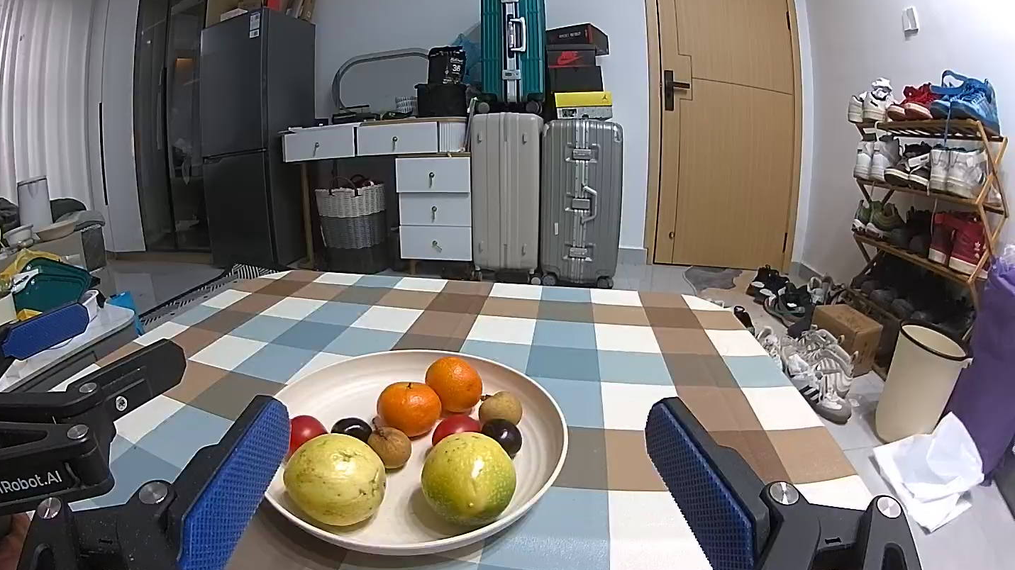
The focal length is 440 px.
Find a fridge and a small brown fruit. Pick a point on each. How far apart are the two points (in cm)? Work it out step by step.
Fridge: at (256, 59), depth ≈ 185.4 cm
Small brown fruit: at (390, 444), depth ≈ 23.9 cm
Difference across the image ≈ 162.4 cm
Depth difference = 185.4 − 23.9 = 161.5 cm
Distance = √(difference across the image² + depth difference²) = √(162.4² + 161.5²) = 229.0 cm
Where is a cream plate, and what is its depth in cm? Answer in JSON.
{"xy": [342, 389], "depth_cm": 32.0}
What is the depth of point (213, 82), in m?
1.949
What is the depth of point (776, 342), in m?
1.138
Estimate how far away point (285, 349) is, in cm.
40.5
